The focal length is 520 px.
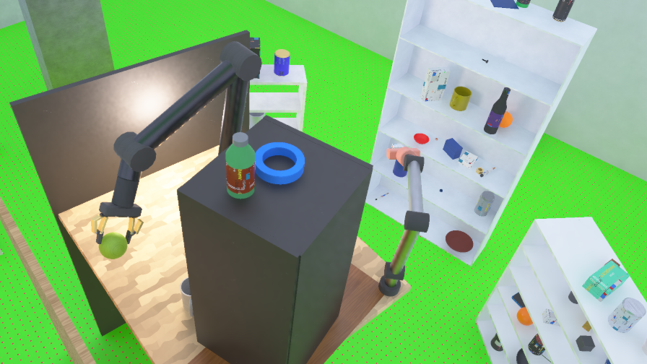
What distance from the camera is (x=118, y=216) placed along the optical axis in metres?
1.381

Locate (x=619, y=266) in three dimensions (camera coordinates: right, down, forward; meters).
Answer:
(1.079, 0.309, 1.906)

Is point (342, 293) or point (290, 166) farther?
point (342, 293)

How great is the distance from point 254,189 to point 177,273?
2.413ft

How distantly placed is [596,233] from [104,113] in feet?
6.238

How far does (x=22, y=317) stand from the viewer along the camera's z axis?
95.90 inches

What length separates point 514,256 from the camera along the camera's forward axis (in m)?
2.283

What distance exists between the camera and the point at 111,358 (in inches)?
92.20

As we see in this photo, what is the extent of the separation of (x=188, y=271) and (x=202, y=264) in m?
0.084

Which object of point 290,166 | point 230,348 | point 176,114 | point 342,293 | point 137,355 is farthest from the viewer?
point 137,355

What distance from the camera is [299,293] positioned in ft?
3.644

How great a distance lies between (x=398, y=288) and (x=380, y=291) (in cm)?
6.1

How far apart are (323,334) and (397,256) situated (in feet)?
1.058

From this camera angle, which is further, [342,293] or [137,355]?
[137,355]

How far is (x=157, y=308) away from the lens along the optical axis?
1.605m

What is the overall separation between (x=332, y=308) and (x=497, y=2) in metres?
1.433

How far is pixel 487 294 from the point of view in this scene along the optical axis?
2.799 m

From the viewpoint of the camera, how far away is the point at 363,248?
1.855 m

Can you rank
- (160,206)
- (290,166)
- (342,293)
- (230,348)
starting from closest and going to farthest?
1. (290,166)
2. (230,348)
3. (342,293)
4. (160,206)

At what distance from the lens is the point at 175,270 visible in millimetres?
1709

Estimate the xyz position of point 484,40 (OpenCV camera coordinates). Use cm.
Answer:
(72.8, -64.3, 236.8)

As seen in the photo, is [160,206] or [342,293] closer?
[342,293]

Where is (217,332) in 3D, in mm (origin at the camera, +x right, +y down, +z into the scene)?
(-287, 409, 1419)
